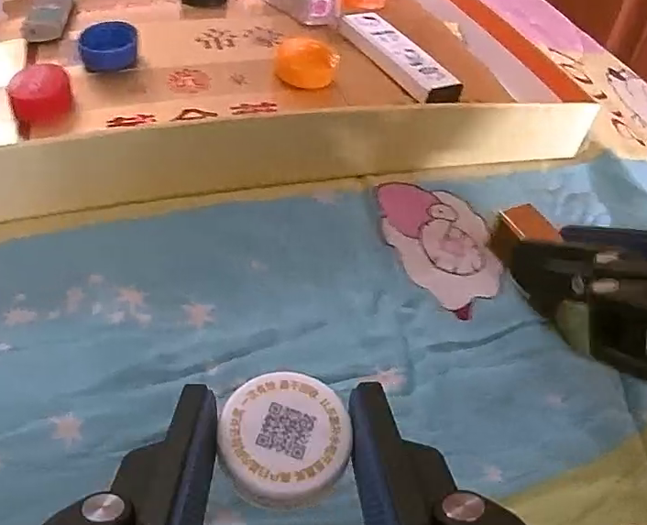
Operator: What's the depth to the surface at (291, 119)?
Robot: 19.3 cm
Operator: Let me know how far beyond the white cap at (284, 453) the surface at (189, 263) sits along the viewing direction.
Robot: 7.3 cm
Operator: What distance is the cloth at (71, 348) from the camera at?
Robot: 15.3 cm
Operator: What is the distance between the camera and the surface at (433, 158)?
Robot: 23.3 cm
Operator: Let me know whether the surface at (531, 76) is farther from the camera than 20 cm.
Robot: yep
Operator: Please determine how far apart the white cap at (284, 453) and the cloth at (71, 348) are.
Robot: 8.1 cm
